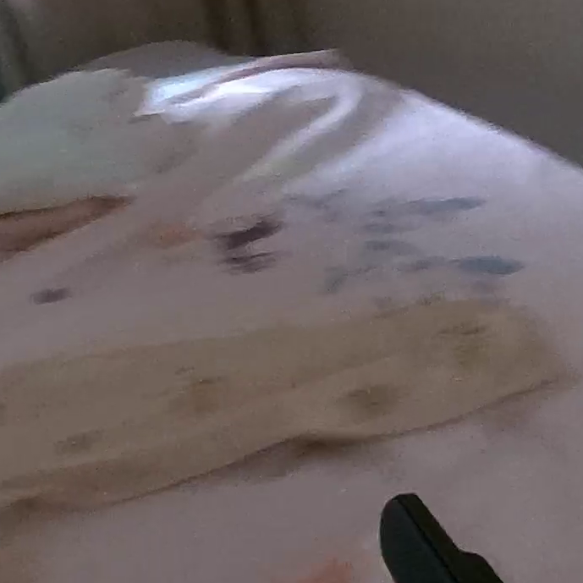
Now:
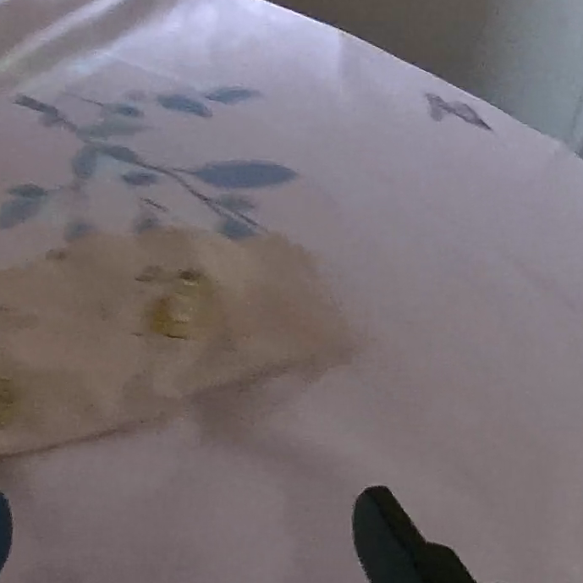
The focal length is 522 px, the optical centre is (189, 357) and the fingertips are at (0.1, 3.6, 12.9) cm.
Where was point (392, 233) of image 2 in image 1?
out of view
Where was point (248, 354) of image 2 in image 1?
[515, 380]
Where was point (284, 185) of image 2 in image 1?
[516, 273]
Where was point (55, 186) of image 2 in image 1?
[357, 268]
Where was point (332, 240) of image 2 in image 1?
[554, 310]
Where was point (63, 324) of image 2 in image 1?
[395, 359]
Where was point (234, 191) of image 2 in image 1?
[484, 277]
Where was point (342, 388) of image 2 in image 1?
[570, 400]
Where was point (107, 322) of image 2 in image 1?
[426, 358]
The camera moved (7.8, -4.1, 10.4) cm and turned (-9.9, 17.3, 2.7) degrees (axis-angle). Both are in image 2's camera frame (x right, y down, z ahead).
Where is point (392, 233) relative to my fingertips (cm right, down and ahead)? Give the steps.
In image 1: out of view, so can't triangulate
Estimated depth ≈ 22.5 cm
Right of the camera ≈ 9.4 cm
Down from the camera ≈ -5.8 cm
From the fingertips = (right, down, depth) - fingertips = (9.4, -5.8, 22.5) - (0.1, 3.6, 12.9) = (9.3, -9.4, 9.6) cm
Between the fingers? no
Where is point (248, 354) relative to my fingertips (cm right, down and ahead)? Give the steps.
In image 1: (515, 380)
Lens distortion: too large to triangulate
Estimated depth ≈ 18.8 cm
Right of the camera = (x - centre x) * depth / focal length = (248 - 189) * 18.8 / 522 = 2.1 cm
Down from the camera = (y - centre y) * depth / focal length = (354 - 357) * 18.8 / 522 = -0.1 cm
From the fingertips = (right, down, depth) - fingertips = (2.1, -0.1, 18.8) - (0.1, 3.6, 12.9) = (2.0, -3.7, 5.9) cm
Between the fingers? no
